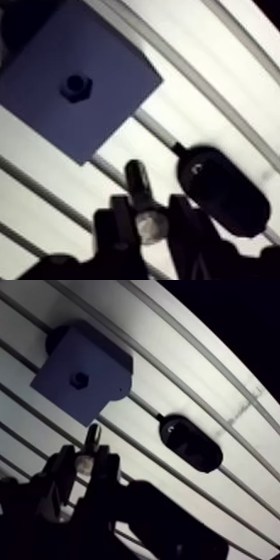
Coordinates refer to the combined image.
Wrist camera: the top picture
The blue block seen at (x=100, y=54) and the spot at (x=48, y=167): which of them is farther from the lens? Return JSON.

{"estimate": "spot at (x=48, y=167)"}

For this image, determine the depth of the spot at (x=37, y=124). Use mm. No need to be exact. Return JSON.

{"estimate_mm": 276}

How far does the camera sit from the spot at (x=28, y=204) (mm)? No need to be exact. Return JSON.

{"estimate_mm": 378}

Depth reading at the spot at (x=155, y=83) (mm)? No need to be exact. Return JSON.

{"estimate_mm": 279}

